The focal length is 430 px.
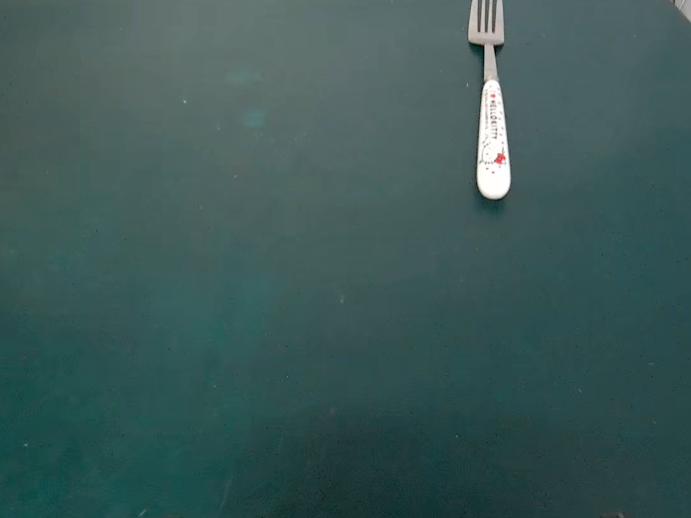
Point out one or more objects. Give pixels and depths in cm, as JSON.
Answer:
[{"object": "fork", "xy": [491, 103], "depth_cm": 26.6}]

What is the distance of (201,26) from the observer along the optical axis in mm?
358

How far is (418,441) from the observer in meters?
0.151

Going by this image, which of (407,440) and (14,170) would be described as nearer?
(407,440)

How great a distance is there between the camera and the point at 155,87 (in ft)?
1.006

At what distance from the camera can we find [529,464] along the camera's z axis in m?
0.144

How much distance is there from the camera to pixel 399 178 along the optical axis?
0.788 feet

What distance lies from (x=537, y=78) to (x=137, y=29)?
30.0 centimetres

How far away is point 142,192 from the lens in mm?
242

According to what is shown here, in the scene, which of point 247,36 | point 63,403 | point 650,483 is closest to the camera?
point 650,483

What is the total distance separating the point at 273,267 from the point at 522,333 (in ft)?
0.377

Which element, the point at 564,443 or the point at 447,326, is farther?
the point at 447,326

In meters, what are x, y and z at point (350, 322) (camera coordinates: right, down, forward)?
(0.003, 0.026, 0.184)

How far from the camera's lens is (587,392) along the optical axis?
16.0cm

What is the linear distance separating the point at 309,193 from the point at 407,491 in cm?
14.7

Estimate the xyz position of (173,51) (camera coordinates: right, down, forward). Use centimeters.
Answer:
(-12.3, -13.8, 33.5)

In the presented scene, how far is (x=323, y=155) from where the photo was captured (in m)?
0.255

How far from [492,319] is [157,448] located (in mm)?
140
